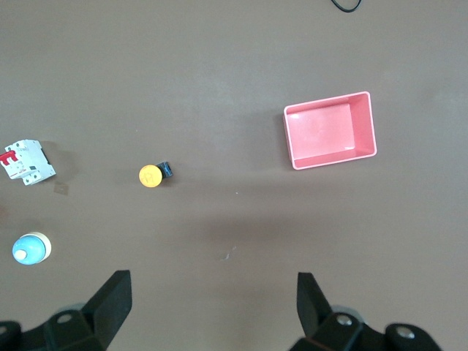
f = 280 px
> Estimate how far from the lens the yellow button is.
481 mm
> Please report the left/right offset of the yellow button from the gripper.
left: 131 mm
> vertical distance from gripper axis to the yellow button (gripper frame)?
up: 28 mm
